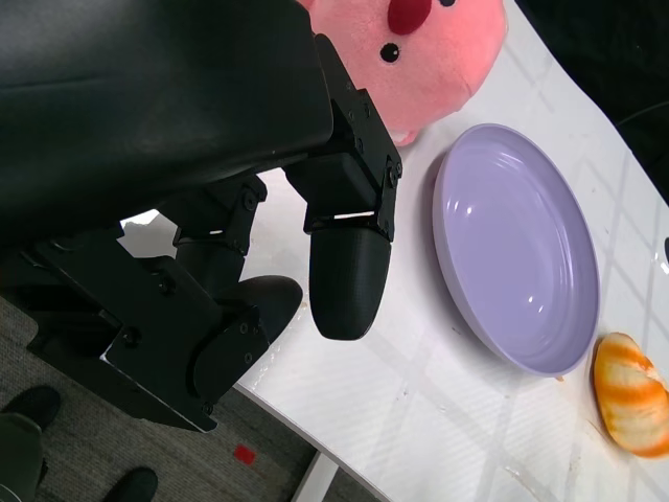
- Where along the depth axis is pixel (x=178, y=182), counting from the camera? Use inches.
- 2.5 inches.
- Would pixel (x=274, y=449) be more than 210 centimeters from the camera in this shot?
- No.
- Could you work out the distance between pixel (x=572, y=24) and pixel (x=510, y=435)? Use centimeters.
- 75.0 centimeters.
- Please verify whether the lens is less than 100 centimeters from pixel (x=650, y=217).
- Yes.
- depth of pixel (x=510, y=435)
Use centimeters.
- 29.7 centimeters.
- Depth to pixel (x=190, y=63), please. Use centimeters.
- 6.4 centimeters.
